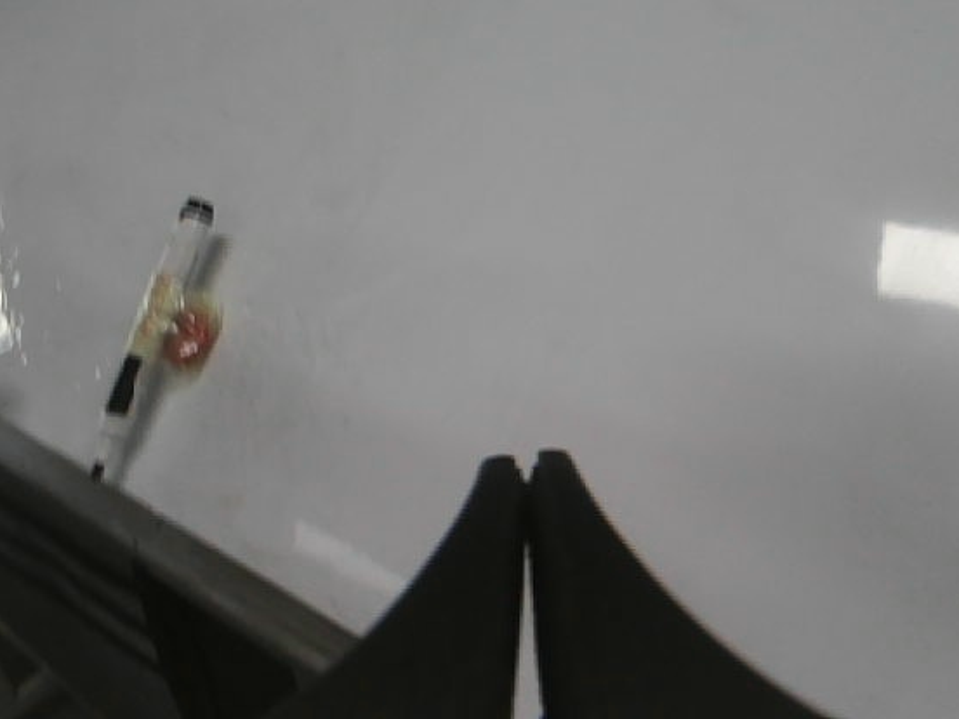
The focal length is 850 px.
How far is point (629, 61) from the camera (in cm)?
36.4
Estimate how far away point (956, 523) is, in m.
0.253
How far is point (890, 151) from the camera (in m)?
0.301
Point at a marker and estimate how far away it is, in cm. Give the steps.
Location: (152, 334)
Endpoints: (94, 480), (201, 199)
Size in pixels = sqrt((201 - 94)^2 + (480 - 199)^2) = 301 px
True size: about 14.4 cm
Distance from the camera = focal length * true size / size in pixels = 850 * 14.4 / 301 = 40.7 cm
